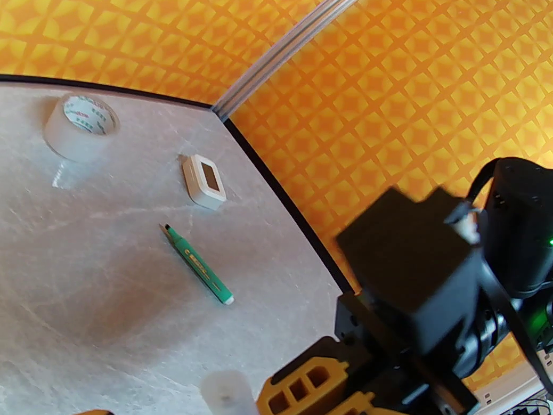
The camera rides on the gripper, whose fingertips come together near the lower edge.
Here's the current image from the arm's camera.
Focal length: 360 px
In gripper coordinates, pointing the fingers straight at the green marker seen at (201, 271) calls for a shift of 1.3 centimeters to the left and 13.8 centimeters down.
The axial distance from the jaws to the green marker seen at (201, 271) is 31.0 centimeters.
